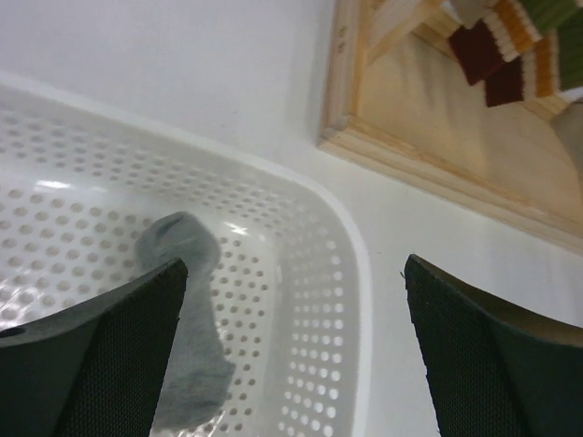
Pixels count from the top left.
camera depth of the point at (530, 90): 380 mm
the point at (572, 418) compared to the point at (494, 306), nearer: the point at (572, 418)
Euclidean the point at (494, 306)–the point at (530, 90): 379 mm
